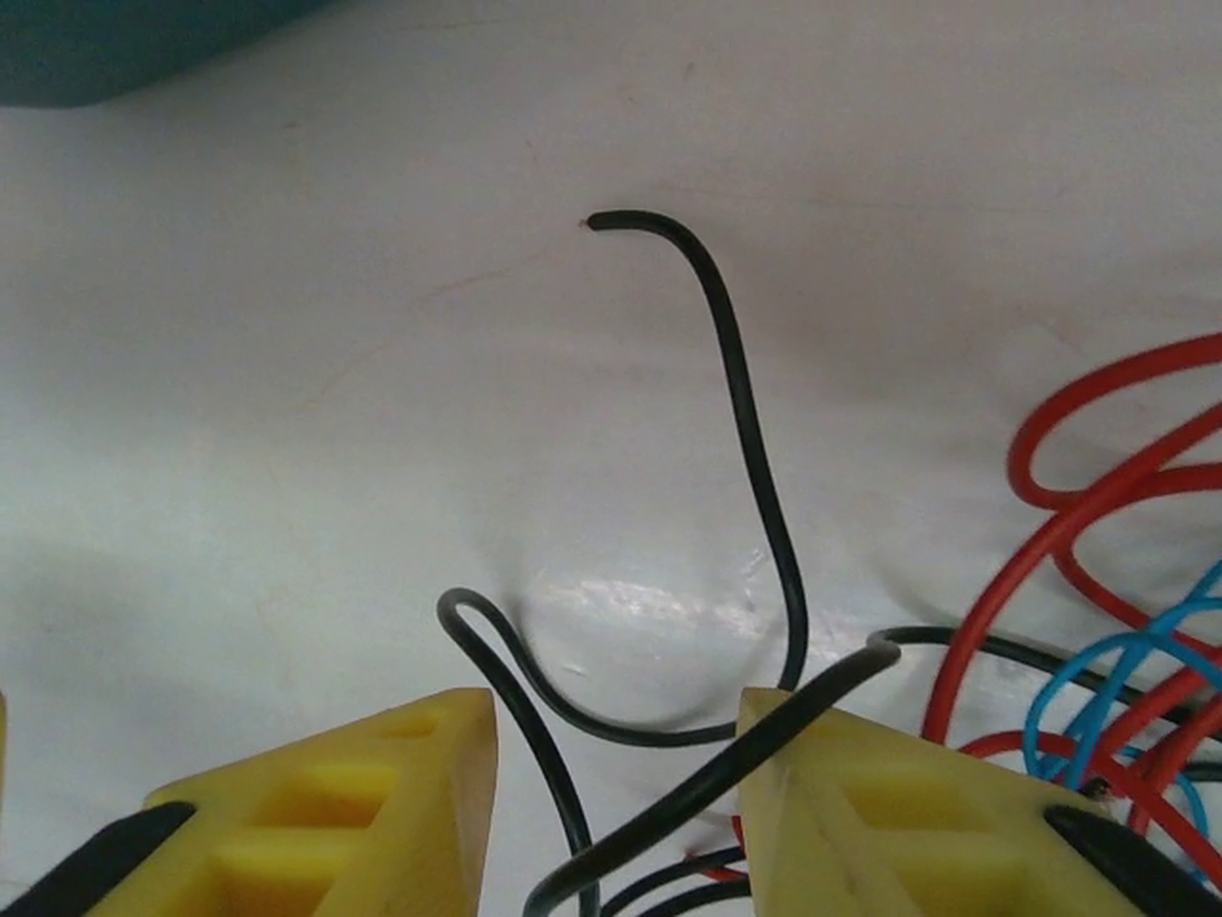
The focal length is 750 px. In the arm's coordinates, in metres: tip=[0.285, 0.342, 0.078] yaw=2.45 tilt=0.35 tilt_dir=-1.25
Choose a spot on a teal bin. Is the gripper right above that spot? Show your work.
Teal bin: at (69, 52)
Going straight down, the gripper lands at: (709, 544)
Offset right in the image ≈ -0.096 m
Offset up in the image ≈ 0.086 m
Image right, in the arm's axes = (cos(yaw), sin(yaw)) = (cos(2.45), sin(2.45)) = (-0.770, 0.638)
Image up, in the arm's axes = (-sin(yaw), cos(yaw)) = (-0.638, -0.770)
Move = offset right × image right + offset up × image up = -0.096 × (-0.770, 0.638) + 0.086 × (-0.638, -0.770) = (0.019, -0.127) m
Target = tip + move = (0.285, 0.342) + (0.019, -0.127) = (0.304, 0.215) m
Length of the move = √(0.019² + (-0.127)²) = 0.128 m
Lined up (within 0.02 m)? 0.128 ≥ 0.02, so no
